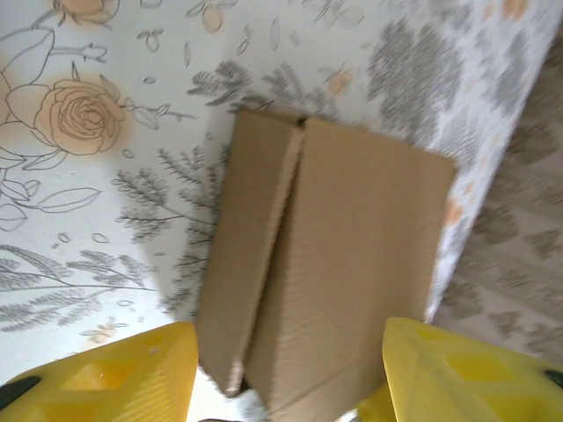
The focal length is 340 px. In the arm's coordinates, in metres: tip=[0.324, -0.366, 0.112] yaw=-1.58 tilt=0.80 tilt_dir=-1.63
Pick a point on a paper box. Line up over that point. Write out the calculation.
Paper box: at (325, 243)
Going straight down, the gripper lands at: (140, 223)
Gap right in the image: about 0.065 m
Gap up in the image: about -0.018 m
Image right, in the arm's axes = (cos(yaw), sin(yaw)) = (cos(-1.58), sin(-1.58)) = (-0.009, -1.000)
Image up, in the arm's axes = (-sin(yaw), cos(yaw)) = (1.000, -0.009)
Move = gap right * image right + gap up * image up = 0.065 * (-0.009, -1.000) + (-0.018) * (1.000, -0.009) = (-0.019, -0.065) m
Target = tip + move = (0.324, -0.366) + (-0.019, -0.065) = (0.305, -0.431) m
Distance to move = sqrt((-0.019)^2 + (-0.065)^2) = 0.068 m
Lined up already (within 0.02 m)? 0.068 >= 0.02, so no
